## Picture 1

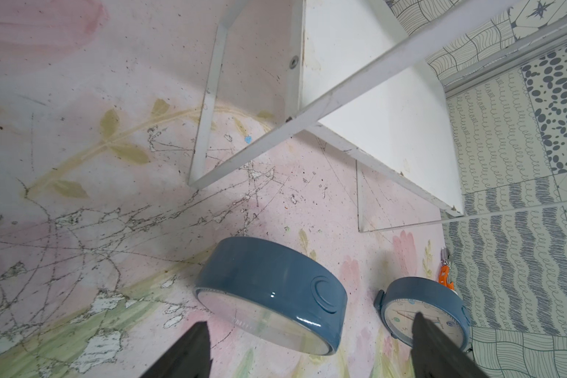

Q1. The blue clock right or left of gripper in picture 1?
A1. right

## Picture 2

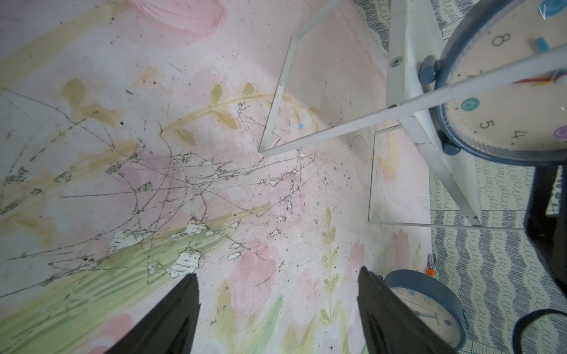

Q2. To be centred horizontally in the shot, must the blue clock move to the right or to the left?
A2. left

